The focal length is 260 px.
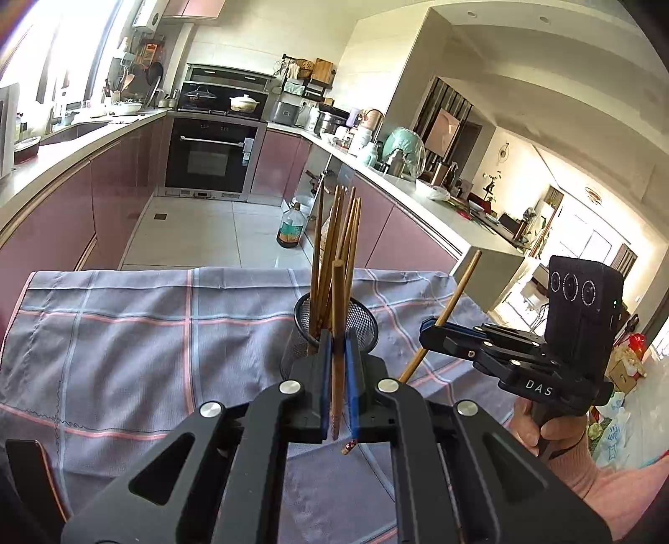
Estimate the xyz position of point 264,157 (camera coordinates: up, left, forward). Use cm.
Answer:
(103.1, 67.0, 214.0)

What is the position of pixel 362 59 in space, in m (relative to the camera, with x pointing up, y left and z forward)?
(2.025, -0.247, 1.844)

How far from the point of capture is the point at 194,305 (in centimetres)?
30.9

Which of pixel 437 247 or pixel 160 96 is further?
pixel 160 96

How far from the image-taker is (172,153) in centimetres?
172.6

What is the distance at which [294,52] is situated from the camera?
1971mm

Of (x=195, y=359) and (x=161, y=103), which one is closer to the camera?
(x=195, y=359)

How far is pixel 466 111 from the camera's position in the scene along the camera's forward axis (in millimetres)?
3303

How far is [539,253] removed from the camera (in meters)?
4.527

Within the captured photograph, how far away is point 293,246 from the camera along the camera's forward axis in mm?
1982

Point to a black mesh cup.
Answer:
(360, 324)

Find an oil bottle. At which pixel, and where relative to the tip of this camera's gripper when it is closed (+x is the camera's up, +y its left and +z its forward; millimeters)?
[289, 228], offset (347, 348, 1744)

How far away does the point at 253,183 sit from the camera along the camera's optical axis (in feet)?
7.449

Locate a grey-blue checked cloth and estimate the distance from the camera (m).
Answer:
[126,334], 0.222 m

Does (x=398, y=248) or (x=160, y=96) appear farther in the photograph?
(x=160, y=96)

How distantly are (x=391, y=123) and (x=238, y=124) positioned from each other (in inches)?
50.45

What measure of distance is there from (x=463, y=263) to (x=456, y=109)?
150.75 inches

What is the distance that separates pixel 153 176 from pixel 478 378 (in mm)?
2461

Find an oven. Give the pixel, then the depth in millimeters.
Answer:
(211, 155), 1923 millimeters

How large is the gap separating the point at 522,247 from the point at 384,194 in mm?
1914

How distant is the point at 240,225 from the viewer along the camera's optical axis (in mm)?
1985
